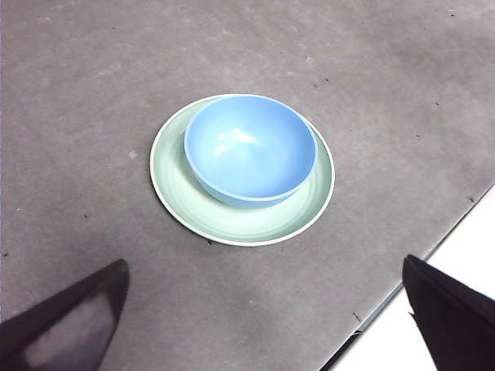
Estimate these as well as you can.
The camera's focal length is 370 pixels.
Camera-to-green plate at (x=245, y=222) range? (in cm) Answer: approximately 38.4 cm
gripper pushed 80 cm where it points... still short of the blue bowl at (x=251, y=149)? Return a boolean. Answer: false
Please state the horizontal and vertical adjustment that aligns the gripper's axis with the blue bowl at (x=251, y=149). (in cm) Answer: left by 2.0 cm and down by 4.9 cm
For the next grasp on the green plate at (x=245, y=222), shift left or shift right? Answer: left
